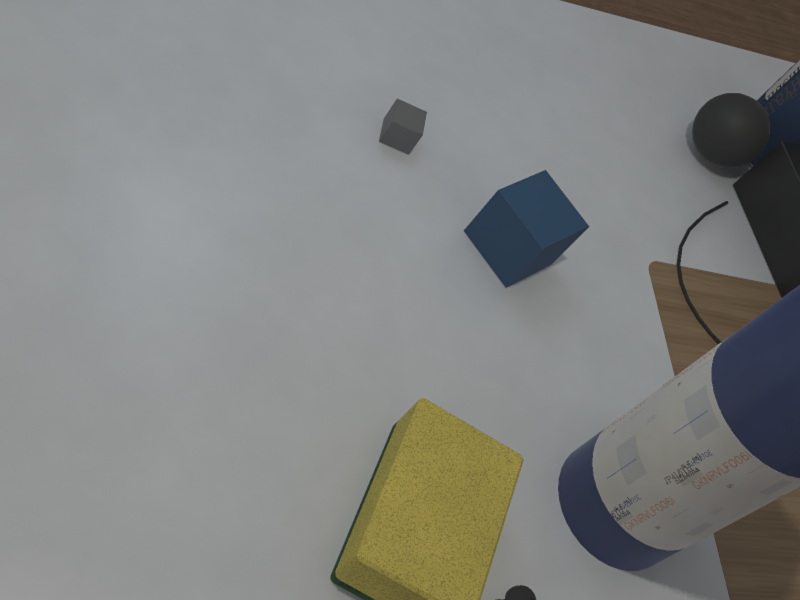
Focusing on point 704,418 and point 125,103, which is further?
point 125,103

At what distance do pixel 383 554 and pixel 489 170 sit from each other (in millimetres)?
349

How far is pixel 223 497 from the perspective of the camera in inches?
23.92

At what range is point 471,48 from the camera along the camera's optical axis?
0.901 meters

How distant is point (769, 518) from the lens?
776 millimetres

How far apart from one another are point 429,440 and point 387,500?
4.9cm

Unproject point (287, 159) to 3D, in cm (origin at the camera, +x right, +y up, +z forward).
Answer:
(-7.7, 9.6, 75.4)

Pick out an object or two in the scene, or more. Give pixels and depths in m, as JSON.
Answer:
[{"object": "block", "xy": [403, 126], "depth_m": 0.784}, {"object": "sponge", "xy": [429, 511], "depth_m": 0.612}]

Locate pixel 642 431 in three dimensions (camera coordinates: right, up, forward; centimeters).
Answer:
(14.0, -7.6, 64.0)

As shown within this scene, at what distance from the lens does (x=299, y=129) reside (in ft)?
2.536

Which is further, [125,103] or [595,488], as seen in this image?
[125,103]

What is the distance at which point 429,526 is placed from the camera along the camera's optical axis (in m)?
0.607

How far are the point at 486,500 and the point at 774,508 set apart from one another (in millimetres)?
264

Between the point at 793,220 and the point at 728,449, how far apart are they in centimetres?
37.4

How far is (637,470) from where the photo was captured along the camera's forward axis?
25.21 inches

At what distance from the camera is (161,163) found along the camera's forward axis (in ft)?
2.317

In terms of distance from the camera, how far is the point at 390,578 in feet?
1.914

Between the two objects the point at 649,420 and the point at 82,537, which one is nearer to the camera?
the point at 82,537
